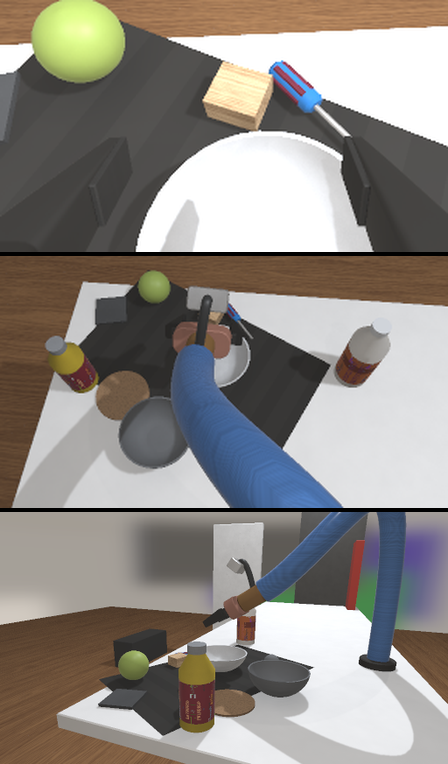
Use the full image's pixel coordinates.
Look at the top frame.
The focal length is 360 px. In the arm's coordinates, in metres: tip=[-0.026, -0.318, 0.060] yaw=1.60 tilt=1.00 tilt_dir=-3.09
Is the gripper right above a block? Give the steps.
Block: pixel (238, 96)
Going straight down, the gripper lands at: (251, 225)
Gap right in the image ~ -0.010 m
Gap up in the image ~ 0.083 m
Image right, in the arm's axes = (cos(yaw), sin(yaw)) = (cos(1.60), sin(1.60)) = (-0.029, 1.000)
Image up, in the arm's axes = (-sin(yaw), cos(yaw)) = (-1.000, -0.029)
Move = gap right * image right + gap up * image up = -0.010 * (-0.029, 1.000) + 0.083 * (-1.000, -0.029) = (-0.083, -0.012) m
New position = tip + move = (-0.026, -0.318) + (-0.083, -0.012) = (-0.109, -0.330) m
Length of the move = sqrt((-0.083)**2 + (-0.012)**2) = 0.084 m
Lined up (within 0.02 m)? 0.084 >= 0.02, so no
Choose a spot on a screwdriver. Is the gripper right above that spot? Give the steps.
Screwdriver: pixel (300, 92)
Going straight down, the gripper lands at: (251, 225)
Gap right in the image ~ 0.036 m
Gap up in the image ~ 0.090 m
Image right, in the arm's axes = (cos(yaw), sin(yaw)) = (cos(1.60), sin(1.60)) = (-0.029, 1.000)
Image up, in the arm's axes = (-sin(yaw), cos(yaw)) = (-1.000, -0.029)
Move = gap right * image right + gap up * image up = 0.036 * (-0.029, 1.000) + 0.090 * (-1.000, -0.029) = (-0.091, 0.033) m
New position = tip + move = (-0.026, -0.318) + (-0.091, 0.033) = (-0.117, -0.285) m
Length of the move = sqrt((-0.091)**2 + 0.033**2) = 0.097 m
Lined up (within 0.02 m)? 0.097 >= 0.02, so no
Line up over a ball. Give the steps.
Ball: pixel (78, 39)
Going straight down, the gripper lands at: (251, 225)
Gap right in the image ~ -0.122 m
Gap up in the image ~ 0.114 m
Image right, in the arm's axes = (cos(yaw), sin(yaw)) = (cos(1.60), sin(1.60)) = (-0.029, 1.000)
Image up, in the arm's axes = (-sin(yaw), cos(yaw)) = (-1.000, -0.029)
Move = gap right * image right + gap up * image up = -0.122 * (-0.029, 1.000) + 0.114 * (-1.000, -0.029) = (-0.110, -0.125) m
New position = tip + move = (-0.026, -0.318) + (-0.110, -0.125) = (-0.136, -0.443) m
Length of the move = sqrt((-0.110)**2 + (-0.125)**2) = 0.167 m
Already lined up (within 0.02 m)? 0.167 >= 0.02, so no
